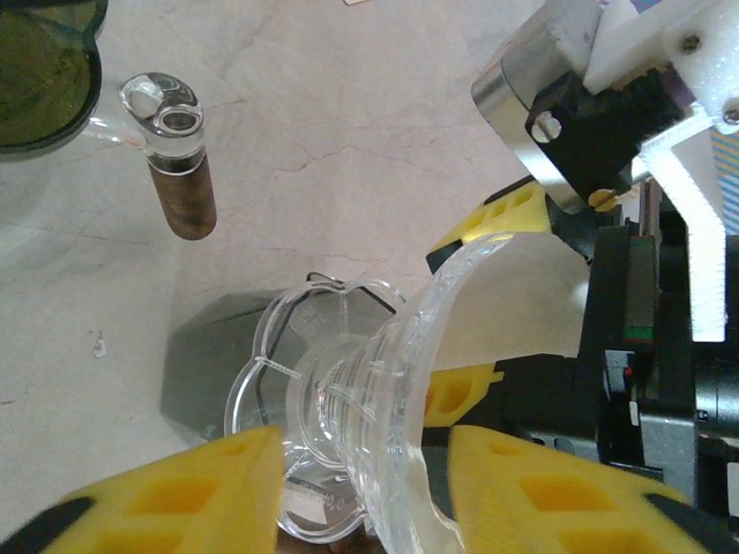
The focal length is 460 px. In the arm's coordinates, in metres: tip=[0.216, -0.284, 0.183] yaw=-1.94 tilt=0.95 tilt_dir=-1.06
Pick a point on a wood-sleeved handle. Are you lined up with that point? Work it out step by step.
Wood-sleeved handle: at (186, 191)
Spot straight below the gripper: (133, 412)
Error right in the image: about -0.011 m (measured in the arm's xy plane; from this camera angle, the point appears right of the landing spot)
Error up in the image: about 0.083 m
Image right, in the arm's axes = (cos(yaw), sin(yaw)) = (cos(-1.94), sin(-1.94)) = (-0.361, -0.933)
Image up, in the arm's axes = (-sin(yaw), cos(yaw)) = (0.933, -0.361)
Move = error right * image right + error up * image up = -0.011 * (-0.361, -0.933) + 0.083 * (0.933, -0.361) = (0.081, -0.020) m
Target = tip + move = (0.216, -0.284) + (0.081, -0.020) = (0.297, -0.304) m
Distance to move = sqrt(0.081^2 + (-0.020)^2) = 0.083 m
Lined up (within 0.02 m)? 0.083 >= 0.02, so no
